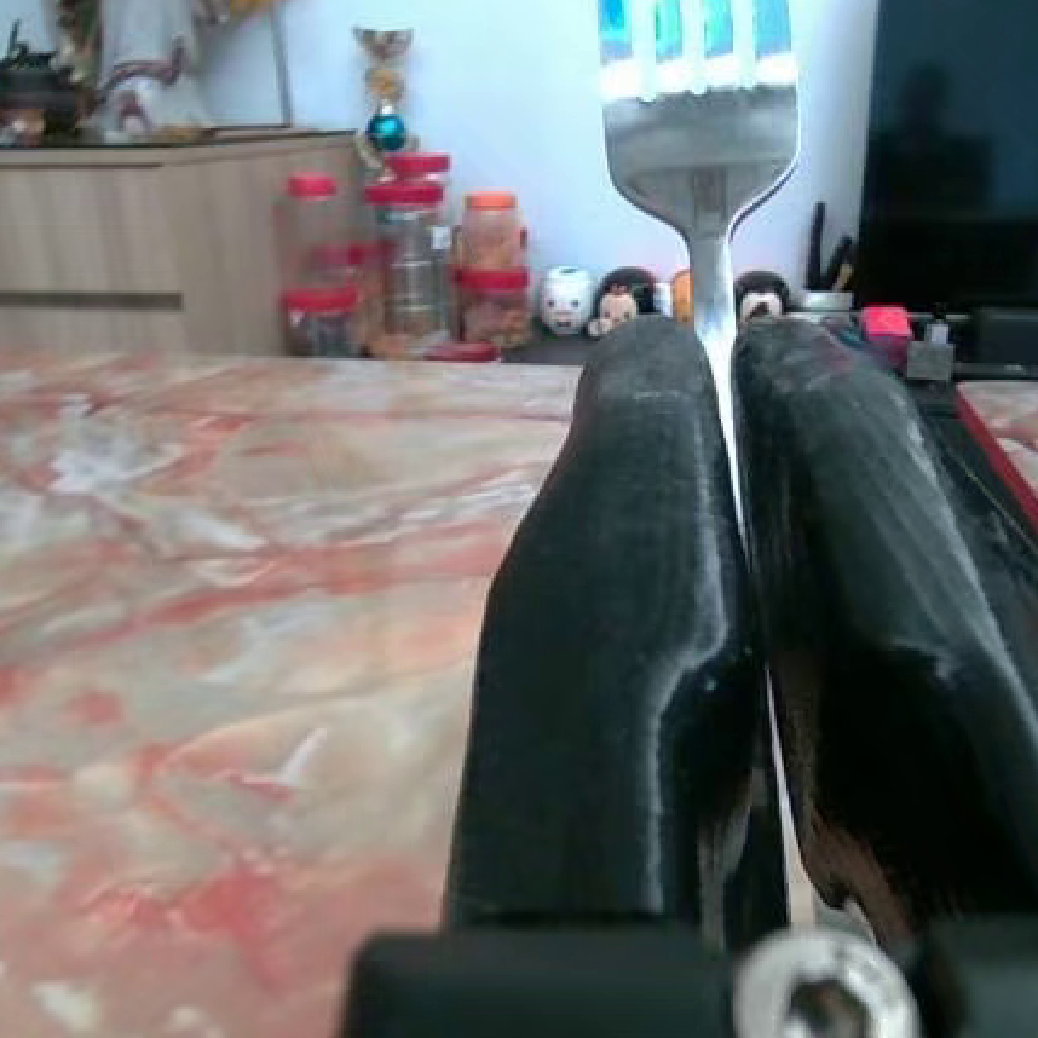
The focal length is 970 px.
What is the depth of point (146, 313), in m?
1.197
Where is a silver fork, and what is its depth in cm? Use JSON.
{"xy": [700, 76], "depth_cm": 11.4}
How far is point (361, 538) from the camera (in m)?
0.513
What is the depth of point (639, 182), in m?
0.115
